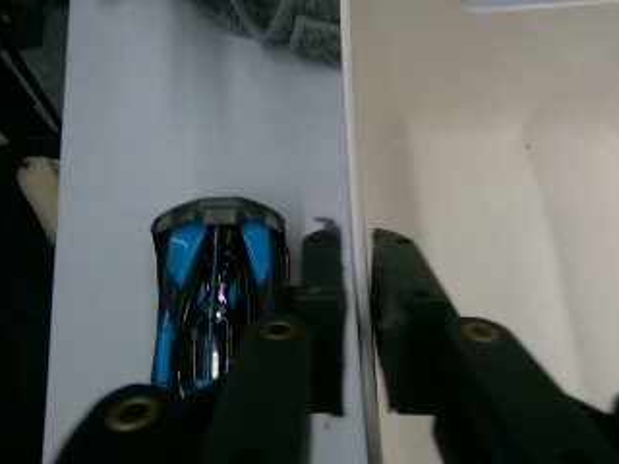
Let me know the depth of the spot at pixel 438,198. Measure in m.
about 0.229 m
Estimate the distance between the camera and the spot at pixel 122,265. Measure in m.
about 0.241 m
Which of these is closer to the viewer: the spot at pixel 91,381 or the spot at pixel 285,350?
the spot at pixel 285,350
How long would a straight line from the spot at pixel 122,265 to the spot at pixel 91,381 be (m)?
about 0.064 m
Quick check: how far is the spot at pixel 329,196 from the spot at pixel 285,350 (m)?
about 0.184 m
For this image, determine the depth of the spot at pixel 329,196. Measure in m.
about 0.245 m
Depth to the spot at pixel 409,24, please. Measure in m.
about 0.194 m
